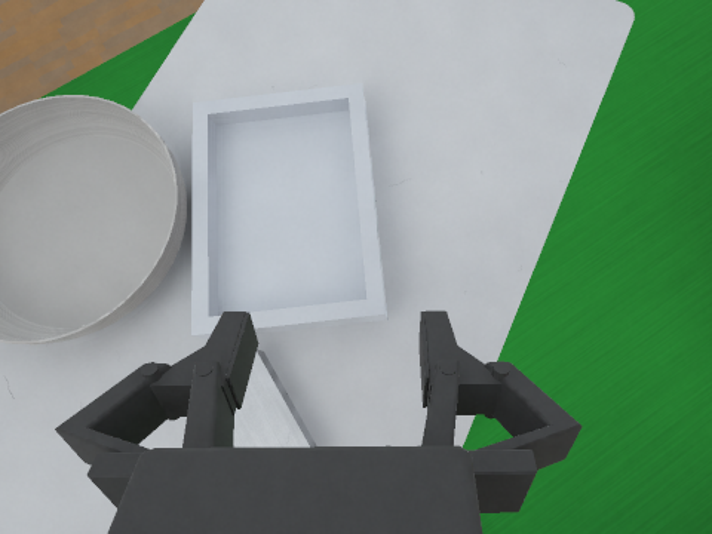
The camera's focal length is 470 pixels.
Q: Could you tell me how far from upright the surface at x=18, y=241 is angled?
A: 90°
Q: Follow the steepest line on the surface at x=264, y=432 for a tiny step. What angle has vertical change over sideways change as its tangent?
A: 0°
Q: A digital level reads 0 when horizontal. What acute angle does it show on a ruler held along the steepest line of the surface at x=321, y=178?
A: 0°
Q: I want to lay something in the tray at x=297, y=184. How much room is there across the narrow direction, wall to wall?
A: 85 millimetres
